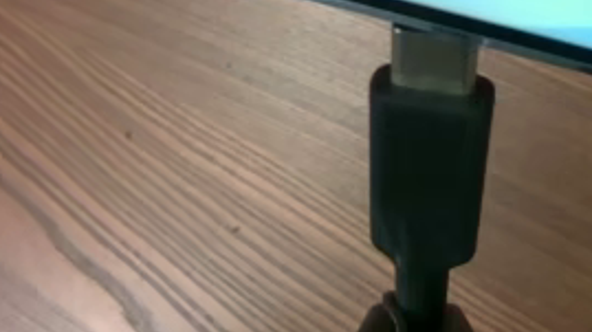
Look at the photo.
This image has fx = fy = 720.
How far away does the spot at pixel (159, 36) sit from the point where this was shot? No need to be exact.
505 mm.
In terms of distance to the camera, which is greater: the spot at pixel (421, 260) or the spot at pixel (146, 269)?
The spot at pixel (146, 269).
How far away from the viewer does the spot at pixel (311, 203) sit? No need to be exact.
441 mm.
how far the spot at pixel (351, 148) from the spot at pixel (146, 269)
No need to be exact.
153 mm.
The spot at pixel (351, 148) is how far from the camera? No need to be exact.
435 mm.
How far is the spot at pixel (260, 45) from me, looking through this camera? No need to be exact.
470 mm.
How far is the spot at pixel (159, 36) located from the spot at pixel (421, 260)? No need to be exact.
445 mm.
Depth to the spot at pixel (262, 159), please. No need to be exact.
458 mm.
